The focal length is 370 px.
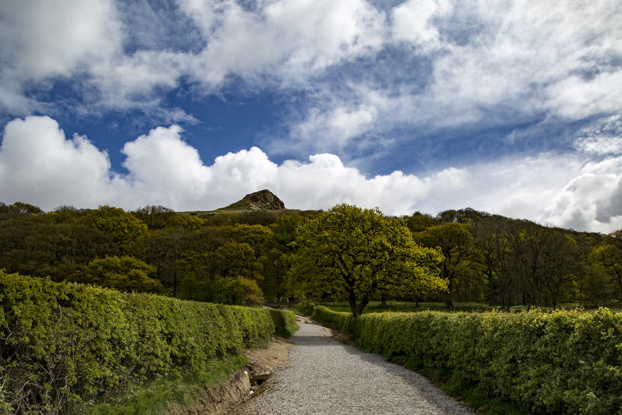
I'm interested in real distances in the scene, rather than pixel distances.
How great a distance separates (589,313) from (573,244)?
5526 centimetres

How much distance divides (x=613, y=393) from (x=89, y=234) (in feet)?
197

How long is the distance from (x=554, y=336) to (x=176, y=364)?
793cm

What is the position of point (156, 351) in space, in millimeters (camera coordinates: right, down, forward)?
(-3182, 2987, 7509)

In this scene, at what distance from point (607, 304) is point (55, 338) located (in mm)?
54503

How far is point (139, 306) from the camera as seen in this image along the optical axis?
7.48 meters

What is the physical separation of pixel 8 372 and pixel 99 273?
157 feet

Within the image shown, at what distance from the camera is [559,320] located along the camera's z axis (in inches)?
244

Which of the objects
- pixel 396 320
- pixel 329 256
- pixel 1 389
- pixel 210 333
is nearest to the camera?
pixel 1 389

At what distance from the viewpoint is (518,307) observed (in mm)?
37188

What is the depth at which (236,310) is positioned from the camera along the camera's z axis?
49.3ft

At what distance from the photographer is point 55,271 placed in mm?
45228

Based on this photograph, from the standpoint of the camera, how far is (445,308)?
45366mm

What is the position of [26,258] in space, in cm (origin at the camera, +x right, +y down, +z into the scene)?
(-3540, 638, 4582)

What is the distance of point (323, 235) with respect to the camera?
2782 cm

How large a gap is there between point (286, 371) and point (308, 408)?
5.13m

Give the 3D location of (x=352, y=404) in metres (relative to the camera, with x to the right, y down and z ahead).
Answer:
(0.94, 4.46, 8.13)

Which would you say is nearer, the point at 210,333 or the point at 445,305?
the point at 210,333

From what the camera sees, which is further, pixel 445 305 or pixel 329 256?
pixel 445 305

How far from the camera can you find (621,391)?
15.4ft

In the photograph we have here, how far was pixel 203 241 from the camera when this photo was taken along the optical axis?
59.1 meters

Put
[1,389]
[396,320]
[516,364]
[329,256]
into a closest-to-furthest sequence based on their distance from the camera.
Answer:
1. [1,389]
2. [516,364]
3. [396,320]
4. [329,256]

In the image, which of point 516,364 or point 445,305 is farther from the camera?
point 445,305
